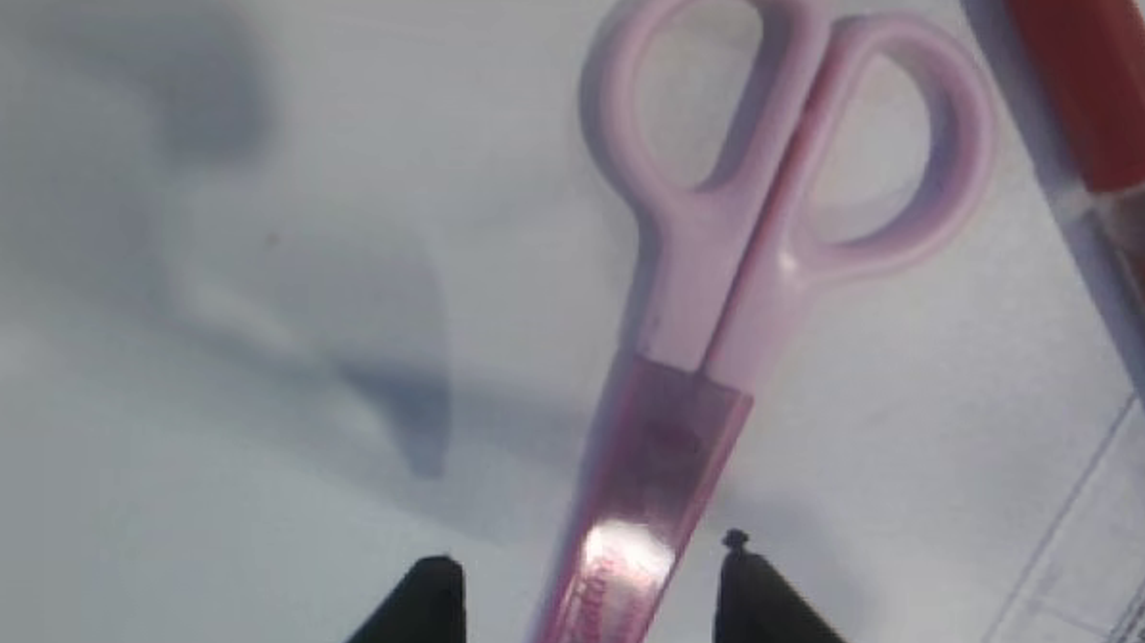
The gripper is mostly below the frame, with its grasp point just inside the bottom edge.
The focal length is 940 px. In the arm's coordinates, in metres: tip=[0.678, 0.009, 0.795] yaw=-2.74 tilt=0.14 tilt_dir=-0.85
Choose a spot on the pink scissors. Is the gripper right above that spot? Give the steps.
Pink scissors: at (745, 263)
Spot straight below the gripper: (595, 543)
Gap right in the picture ≈ 0.021 m
Gap up in the picture ≈ 0.043 m
Picture right, in the arm's axes = (cos(yaw), sin(yaw)) = (cos(-2.74), sin(-2.74)) = (-0.920, -0.391)
Picture up, in the arm's axes = (-sin(yaw), cos(yaw)) = (0.391, -0.920)
Move = gap right · picture right + gap up · picture up = 0.021 · (-0.920, -0.391) + 0.043 · (0.391, -0.920) = (-0.003, -0.048) m
Target = tip + move = (0.678, 0.009) + (-0.003, -0.048) = (0.675, -0.039) m
Length of the move = √((-0.003)² + (-0.048)²) = 0.048 m
Lined up (within 0.02 m)? 0.048 ≥ 0.02, so no
